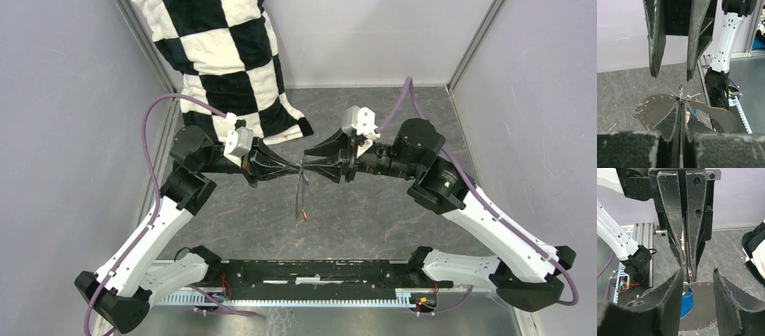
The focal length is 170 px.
Seen from the camera, the blue key @ column 687, row 299 lies at a depth of 170 mm.
Comparing how far pixel column 686, row 243 and pixel column 763, row 294 are from the camera, the farther is pixel column 763, row 294.
The picture puts pixel column 599, row 258 at a depth of 710 mm.
The range from the camera to pixel column 718, row 240 is 773 mm.
Of pixel column 748, row 269 and pixel column 730, row 292, the one in front from the camera's view is pixel column 730, row 292.
By my estimate, pixel column 625, row 252 is 506 mm from the camera.
The distance of pixel column 730, row 292 from the blue key @ column 687, row 299 is about 88 mm.
